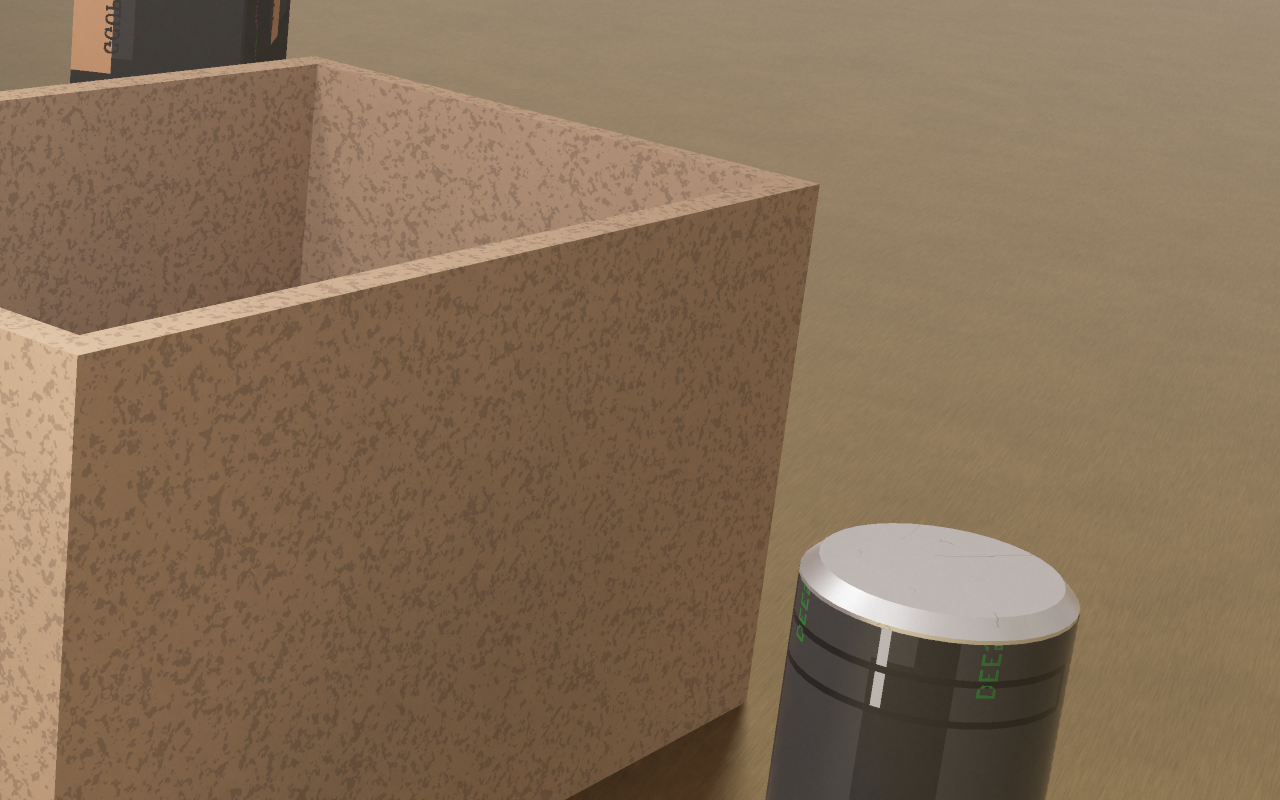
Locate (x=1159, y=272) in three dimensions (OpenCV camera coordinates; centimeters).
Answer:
(30.0, -7.4, 144.3)

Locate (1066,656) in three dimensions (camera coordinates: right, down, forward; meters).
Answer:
(0.098, 0.059, 0.575)

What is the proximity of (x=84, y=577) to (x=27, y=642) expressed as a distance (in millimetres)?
20

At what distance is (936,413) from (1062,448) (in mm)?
61

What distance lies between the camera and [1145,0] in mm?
2644

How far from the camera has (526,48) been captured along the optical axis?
1912mm

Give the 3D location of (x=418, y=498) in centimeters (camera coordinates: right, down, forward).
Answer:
(-5.5, 2.4, 61.8)

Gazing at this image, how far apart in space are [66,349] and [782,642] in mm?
390

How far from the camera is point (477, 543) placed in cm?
64.5

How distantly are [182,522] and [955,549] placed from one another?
0.601 feet

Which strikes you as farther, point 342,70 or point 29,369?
point 342,70

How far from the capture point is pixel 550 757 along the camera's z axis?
0.70 m

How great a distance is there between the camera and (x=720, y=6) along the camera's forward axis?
2.24 m

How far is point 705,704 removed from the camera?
77.6 cm

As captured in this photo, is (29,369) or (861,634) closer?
(29,369)

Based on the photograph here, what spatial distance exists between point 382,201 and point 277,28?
22.4 cm

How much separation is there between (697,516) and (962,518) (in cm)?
27.7

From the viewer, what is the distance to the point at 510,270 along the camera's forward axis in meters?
0.62

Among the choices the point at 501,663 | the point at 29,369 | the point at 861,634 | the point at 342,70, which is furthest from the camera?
the point at 342,70

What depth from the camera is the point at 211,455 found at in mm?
548

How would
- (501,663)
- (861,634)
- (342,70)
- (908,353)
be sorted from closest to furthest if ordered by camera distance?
(861,634), (501,663), (342,70), (908,353)

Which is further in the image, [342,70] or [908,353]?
[908,353]

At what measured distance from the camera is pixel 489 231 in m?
0.81
